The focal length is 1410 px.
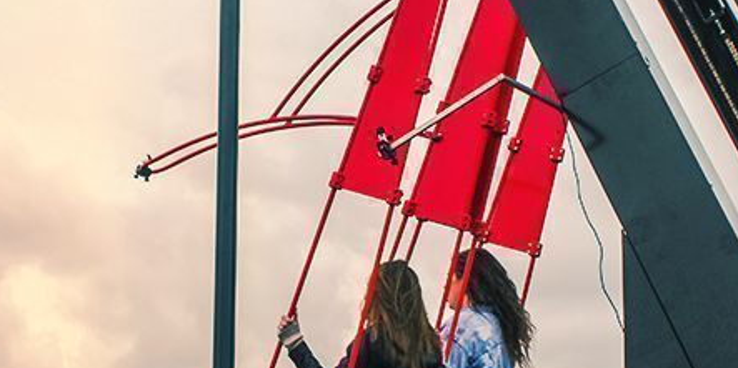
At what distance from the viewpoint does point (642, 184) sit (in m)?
5.09

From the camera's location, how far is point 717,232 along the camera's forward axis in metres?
4.86

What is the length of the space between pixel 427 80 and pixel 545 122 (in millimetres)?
772

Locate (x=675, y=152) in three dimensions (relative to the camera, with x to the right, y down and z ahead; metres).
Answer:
(1.07, -0.11, 4.99)

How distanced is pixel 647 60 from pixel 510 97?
2.44m

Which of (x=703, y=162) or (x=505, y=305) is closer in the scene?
(x=703, y=162)

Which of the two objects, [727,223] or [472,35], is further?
[472,35]

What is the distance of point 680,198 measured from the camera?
497 centimetres

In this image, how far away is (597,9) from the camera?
5226 mm

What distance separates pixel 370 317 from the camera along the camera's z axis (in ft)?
22.1

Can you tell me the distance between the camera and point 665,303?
4974 mm

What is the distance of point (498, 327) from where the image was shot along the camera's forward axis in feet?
23.1

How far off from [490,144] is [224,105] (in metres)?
2.94

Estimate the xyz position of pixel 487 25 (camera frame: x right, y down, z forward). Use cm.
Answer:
(63, -84, 760)

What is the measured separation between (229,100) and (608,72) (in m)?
1.43

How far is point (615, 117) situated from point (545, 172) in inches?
102

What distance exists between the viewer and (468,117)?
742 cm

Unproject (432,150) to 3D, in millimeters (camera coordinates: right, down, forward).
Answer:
(319, -167, 7165)

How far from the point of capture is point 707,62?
6153mm

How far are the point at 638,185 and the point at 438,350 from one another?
2101mm

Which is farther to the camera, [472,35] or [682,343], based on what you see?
[472,35]
